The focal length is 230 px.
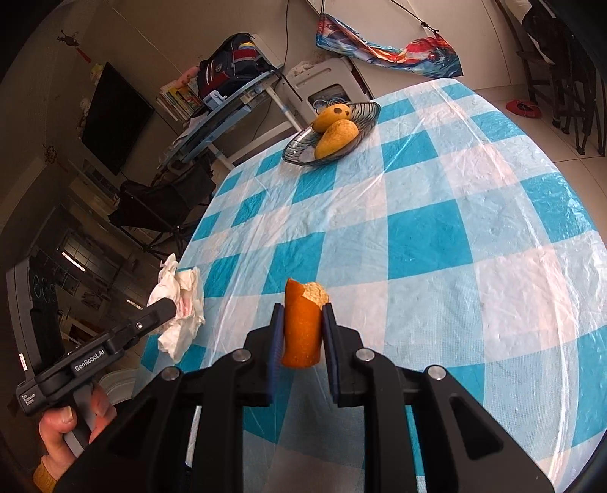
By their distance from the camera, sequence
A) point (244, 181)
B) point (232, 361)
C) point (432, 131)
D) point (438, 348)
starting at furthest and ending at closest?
1. point (244, 181)
2. point (432, 131)
3. point (438, 348)
4. point (232, 361)

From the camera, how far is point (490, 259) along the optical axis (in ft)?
0.326

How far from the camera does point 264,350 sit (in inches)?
3.20

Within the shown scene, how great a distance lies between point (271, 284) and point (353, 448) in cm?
14.4

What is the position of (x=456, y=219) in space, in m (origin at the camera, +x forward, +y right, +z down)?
(0.128, 0.100, -0.023)

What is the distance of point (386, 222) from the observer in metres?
0.165

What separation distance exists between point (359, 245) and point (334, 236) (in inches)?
1.10

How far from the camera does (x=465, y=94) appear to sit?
0.187 meters

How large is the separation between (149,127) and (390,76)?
6.124 feet

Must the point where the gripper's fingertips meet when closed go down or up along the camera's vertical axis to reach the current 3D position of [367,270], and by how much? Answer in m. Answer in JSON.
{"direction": "up", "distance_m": 0.026}

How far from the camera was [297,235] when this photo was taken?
21.8 centimetres

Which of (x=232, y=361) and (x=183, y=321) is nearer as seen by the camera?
(x=232, y=361)

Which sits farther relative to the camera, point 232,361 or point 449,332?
point 449,332

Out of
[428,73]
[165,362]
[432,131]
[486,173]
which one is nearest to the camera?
[486,173]

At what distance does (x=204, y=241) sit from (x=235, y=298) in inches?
6.73

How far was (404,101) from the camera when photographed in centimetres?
25.6

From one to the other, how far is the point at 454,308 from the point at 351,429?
0.083 metres

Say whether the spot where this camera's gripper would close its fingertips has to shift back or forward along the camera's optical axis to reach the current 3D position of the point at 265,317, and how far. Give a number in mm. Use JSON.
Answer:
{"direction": "forward", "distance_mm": 50}

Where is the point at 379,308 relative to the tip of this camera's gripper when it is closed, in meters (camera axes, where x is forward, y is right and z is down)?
(0.001, 0.044, -0.005)

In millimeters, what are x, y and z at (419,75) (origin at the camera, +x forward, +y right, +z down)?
(730, 528, -818)

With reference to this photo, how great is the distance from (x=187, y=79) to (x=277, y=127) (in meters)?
0.734

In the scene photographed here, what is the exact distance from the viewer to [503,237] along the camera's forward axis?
0.099 meters

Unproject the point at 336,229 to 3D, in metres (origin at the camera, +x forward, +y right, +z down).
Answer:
(0.192, 0.028, -0.021)

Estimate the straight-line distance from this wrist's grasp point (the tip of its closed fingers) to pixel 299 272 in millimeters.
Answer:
63

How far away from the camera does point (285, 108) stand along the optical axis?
1.078m

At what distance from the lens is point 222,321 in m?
0.207
